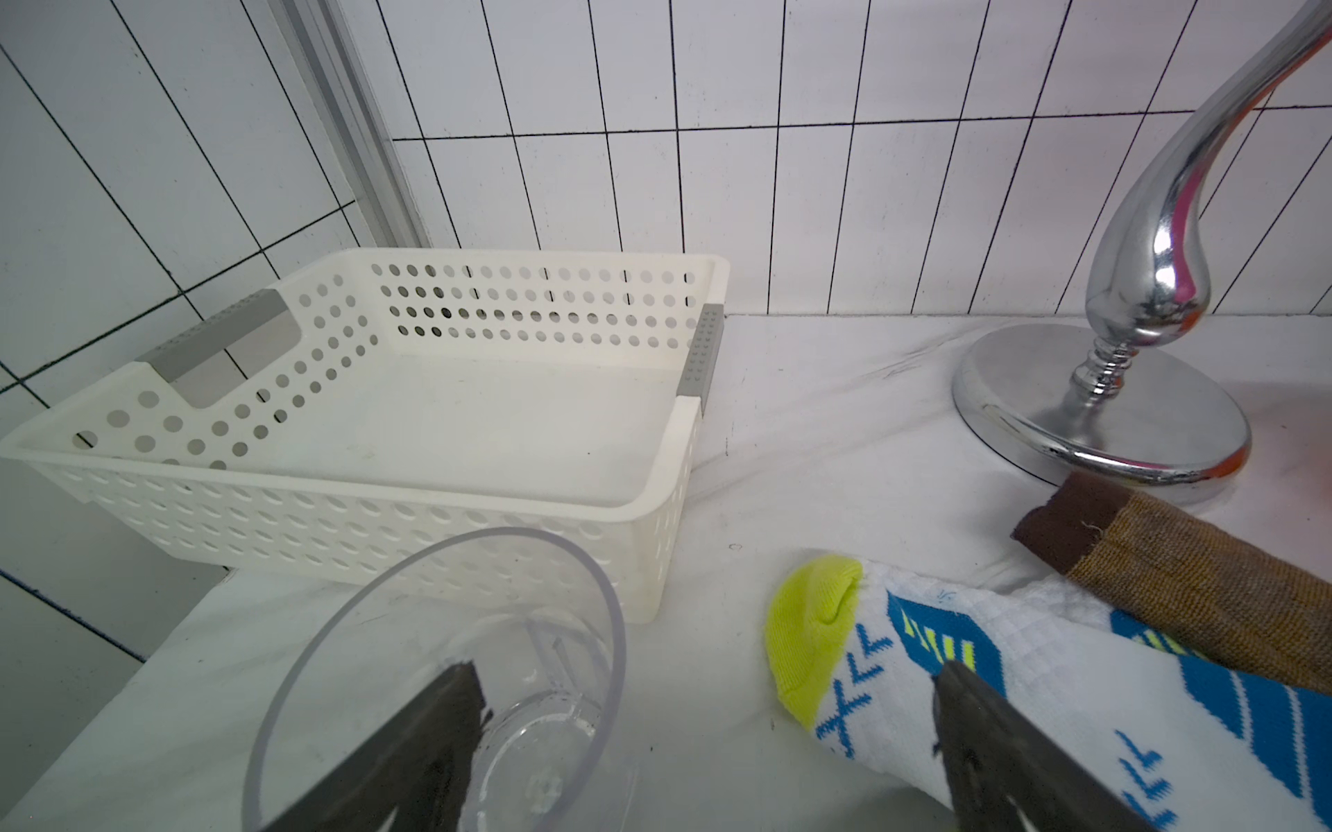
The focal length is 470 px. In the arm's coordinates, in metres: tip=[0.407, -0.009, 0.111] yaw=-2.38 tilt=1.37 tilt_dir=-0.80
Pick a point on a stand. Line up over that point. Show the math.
Stand: at (1146, 289)
Where the gripper would land: (699, 823)
Offset right in the image ~ 0.231 m
Offset up in the image ~ 0.178 m
Image right, in the arm's axes = (cos(yaw), sin(yaw)) = (cos(-2.38), sin(-2.38)) = (-0.724, -0.690)
Image up, in the arm's axes = (-sin(yaw), cos(yaw)) = (0.690, -0.724)
Move = offset right * image right + offset up * image up = 0.231 * (-0.724, -0.690) + 0.178 * (0.690, -0.724) = (-0.044, -0.288) m
Target = tip + move = (0.407, -0.009) + (-0.044, -0.288) = (0.363, -0.297) m
Distance to move = sqrt((-0.044)**2 + (-0.288)**2) = 0.291 m
Lined up before the move (within 0.02 m)? 0.291 >= 0.02, so no
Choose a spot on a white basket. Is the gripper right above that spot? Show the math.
White basket: at (362, 532)
Where the gripper would land: (699, 823)
Offset right in the image ~ -0.132 m
Offset up in the image ~ 0.076 m
Image right, in the arm's axes = (cos(yaw), sin(yaw)) = (cos(-2.38), sin(-2.38)) = (-0.724, -0.690)
Image up, in the arm's axes = (-sin(yaw), cos(yaw)) = (0.690, -0.724)
Move = offset right * image right + offset up * image up = -0.132 * (-0.724, -0.690) + 0.076 * (0.690, -0.724) = (0.148, 0.036) m
Target = tip + move = (0.407, -0.009) + (0.148, 0.036) = (0.555, 0.027) m
Distance to move = sqrt(0.148**2 + 0.036**2) = 0.152 m
Lined up (within 0.02 m)? 0.152 >= 0.02, so no
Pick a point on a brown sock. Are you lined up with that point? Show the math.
Brown sock: at (1188, 584)
Where the gripper would land: (699, 823)
Offset right in the image ~ 0.185 m
Offset up in the image ~ 0.057 m
Image right, in the arm's axes = (cos(yaw), sin(yaw)) = (cos(-2.38), sin(-2.38)) = (-0.724, -0.690)
Image up, in the arm's axes = (-sin(yaw), cos(yaw)) = (0.690, -0.724)
Move = offset right * image right + offset up * image up = 0.185 * (-0.724, -0.690) + 0.057 * (0.690, -0.724) = (-0.095, -0.169) m
Target = tip + move = (0.407, -0.009) + (-0.095, -0.169) = (0.312, -0.178) m
Distance to move = sqrt((-0.095)**2 + (-0.169)**2) = 0.194 m
Lined up (within 0.02 m)? 0.194 >= 0.02, so no
